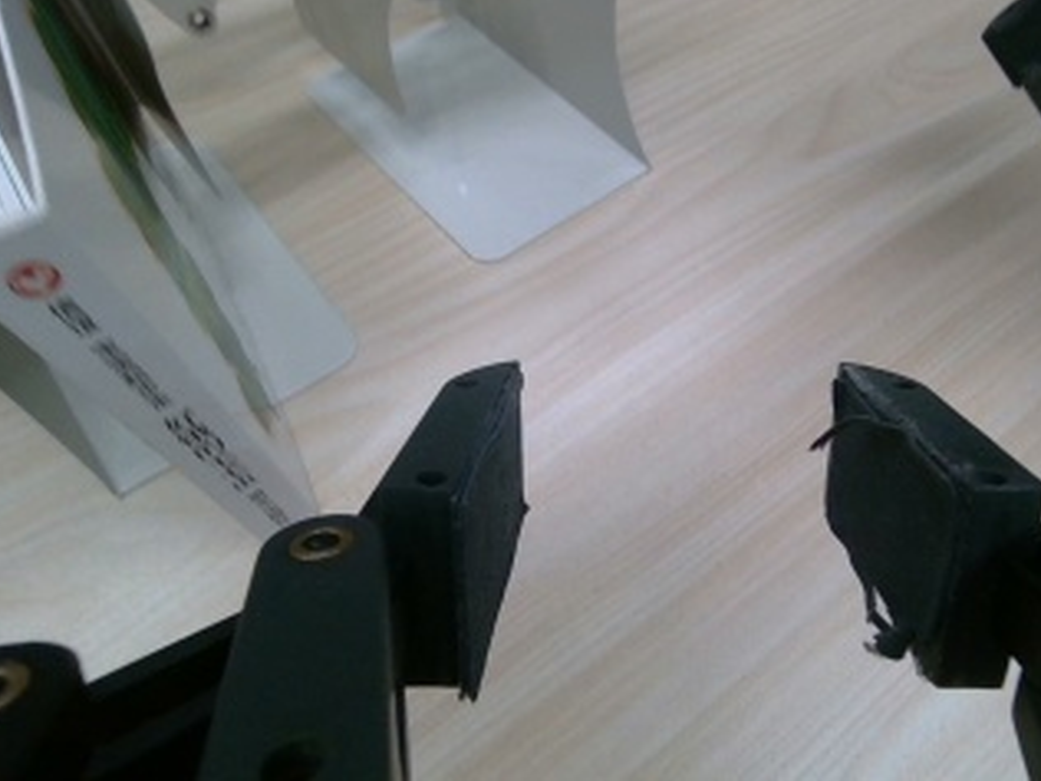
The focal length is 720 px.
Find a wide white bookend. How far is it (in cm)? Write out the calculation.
Pixel: (482, 107)
Opposite edges: (340, 125), (630, 125)
Size in the image = 630 - 340 = 290 px
Actual size ≈ 12.3 cm
Depth = focal length × actual size / size in the image = 720 × 12.3 / 290 = 30.5 cm
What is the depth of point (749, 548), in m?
0.215
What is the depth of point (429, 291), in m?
0.257
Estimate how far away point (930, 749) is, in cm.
18.9
